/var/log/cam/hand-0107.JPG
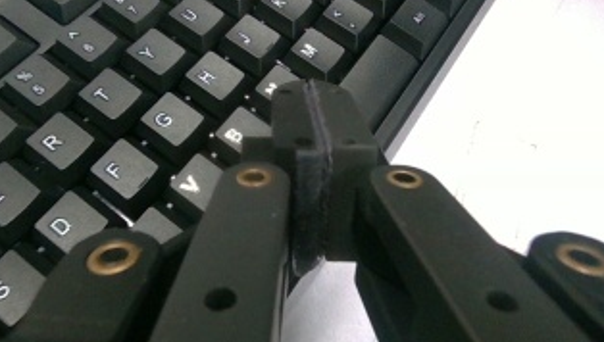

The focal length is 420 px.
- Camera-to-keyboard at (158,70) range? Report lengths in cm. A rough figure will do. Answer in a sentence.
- It's roughly 12 cm from the lens.
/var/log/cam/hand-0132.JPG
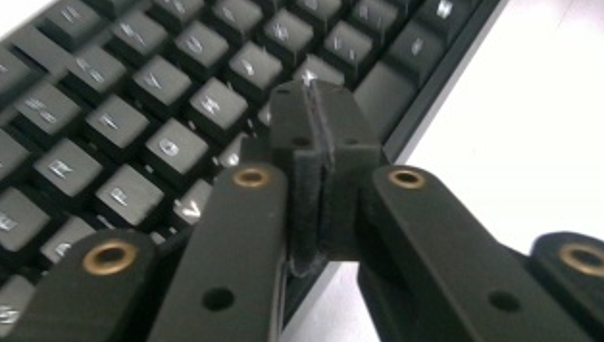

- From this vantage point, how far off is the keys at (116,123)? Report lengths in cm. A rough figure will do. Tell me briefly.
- About 12 cm.
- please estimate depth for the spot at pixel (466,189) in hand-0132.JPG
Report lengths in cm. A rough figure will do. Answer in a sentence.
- The spot at pixel (466,189) in hand-0132.JPG sits about 15 cm away.
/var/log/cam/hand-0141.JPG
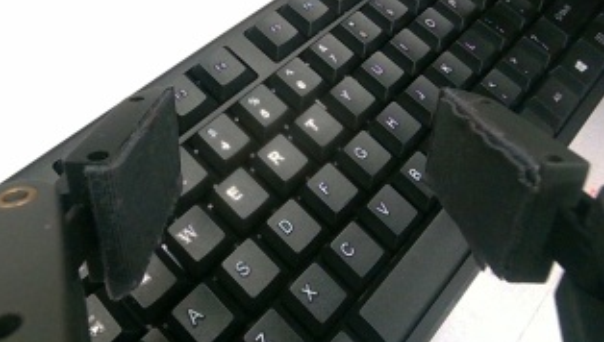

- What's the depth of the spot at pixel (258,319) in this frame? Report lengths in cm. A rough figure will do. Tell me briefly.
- Estimated at 12 cm.
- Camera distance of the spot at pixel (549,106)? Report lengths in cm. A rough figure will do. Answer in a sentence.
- That's 17 cm.
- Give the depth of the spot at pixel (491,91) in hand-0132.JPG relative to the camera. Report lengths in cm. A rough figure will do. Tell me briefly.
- Depth: 17 cm.
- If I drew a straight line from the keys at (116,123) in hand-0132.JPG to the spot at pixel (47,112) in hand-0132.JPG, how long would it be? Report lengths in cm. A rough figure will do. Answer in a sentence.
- It's about 2 cm.
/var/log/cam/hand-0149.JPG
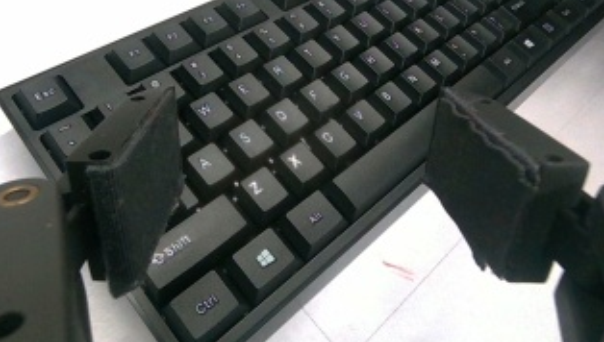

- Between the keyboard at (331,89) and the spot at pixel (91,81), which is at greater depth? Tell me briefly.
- Probably the keyboard at (331,89).
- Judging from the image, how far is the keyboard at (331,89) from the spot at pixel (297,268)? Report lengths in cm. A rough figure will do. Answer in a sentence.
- They're about 8 cm apart.
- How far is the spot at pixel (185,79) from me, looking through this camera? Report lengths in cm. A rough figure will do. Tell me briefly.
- Maybe 17 cm.
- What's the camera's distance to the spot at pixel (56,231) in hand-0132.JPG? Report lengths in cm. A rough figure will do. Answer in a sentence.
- That's 11 cm.
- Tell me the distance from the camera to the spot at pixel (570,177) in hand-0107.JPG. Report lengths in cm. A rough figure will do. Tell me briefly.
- Maybe 15 cm.
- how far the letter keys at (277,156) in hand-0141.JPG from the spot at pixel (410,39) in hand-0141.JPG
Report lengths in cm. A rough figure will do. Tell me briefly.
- Approximately 8 cm.
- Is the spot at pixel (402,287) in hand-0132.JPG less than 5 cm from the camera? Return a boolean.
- False
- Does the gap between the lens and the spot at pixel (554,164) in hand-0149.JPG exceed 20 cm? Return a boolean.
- False
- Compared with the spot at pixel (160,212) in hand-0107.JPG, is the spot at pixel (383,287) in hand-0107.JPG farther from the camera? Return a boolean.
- False
